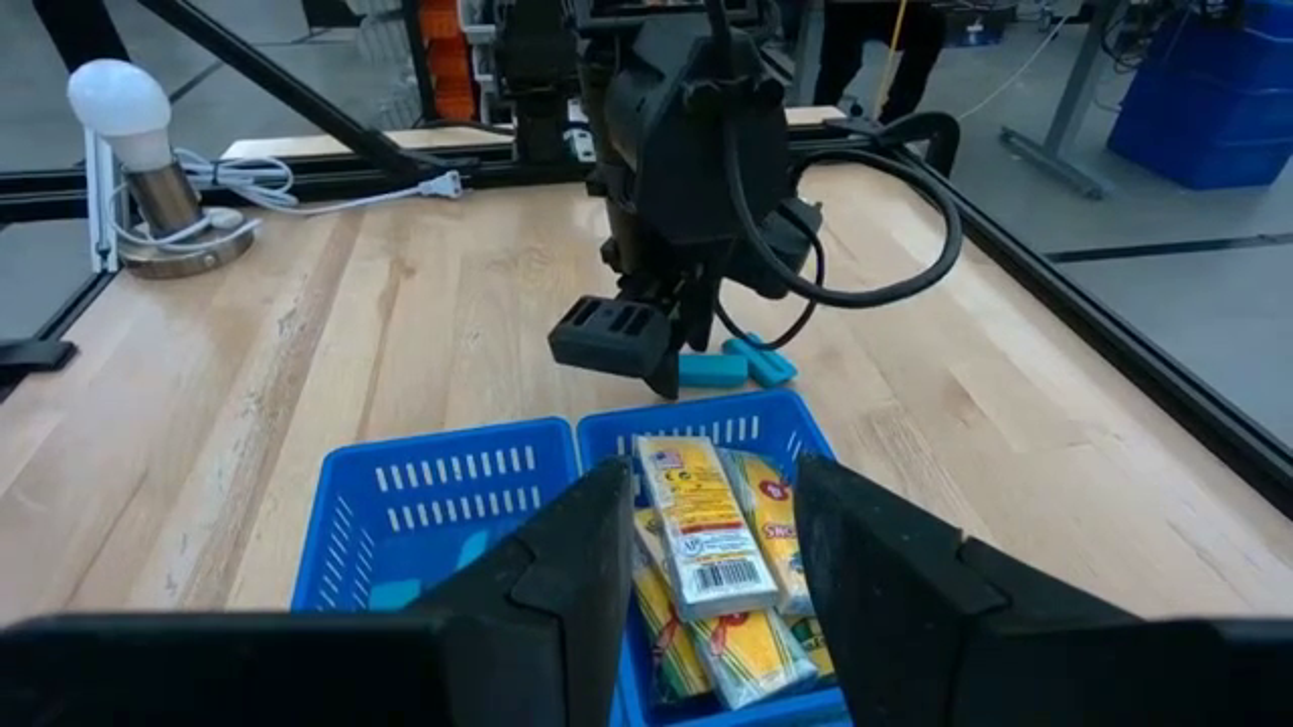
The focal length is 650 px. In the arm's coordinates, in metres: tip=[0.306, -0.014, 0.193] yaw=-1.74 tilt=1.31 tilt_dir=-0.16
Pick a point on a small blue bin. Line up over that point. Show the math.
Small blue bin: at (760, 423)
Going straight down, the gripper lands: below the picture
Gap right in the picture: about 0.043 m
Gap up in the picture: about 0.179 m
Picture right, in the arm's axes = (cos(yaw), sin(yaw)) = (cos(-1.74), sin(-1.74)) = (-0.168, -0.986)
Picture up, in the arm's axes = (-sin(yaw), cos(yaw)) = (0.986, -0.168)
Move = gap right * picture right + gap up * picture up = 0.043 * (-0.168, -0.986) + 0.179 * (0.986, -0.168) = (0.169, -0.072) m
Target = tip + move = (0.306, -0.014) + (0.169, -0.072) = (0.475, -0.086) m
Distance to move = sqrt(0.169^2 + (-0.072)^2) = 0.184 m
Lined up before moving (within 0.02 m)? 0.184 >= 0.02, so no
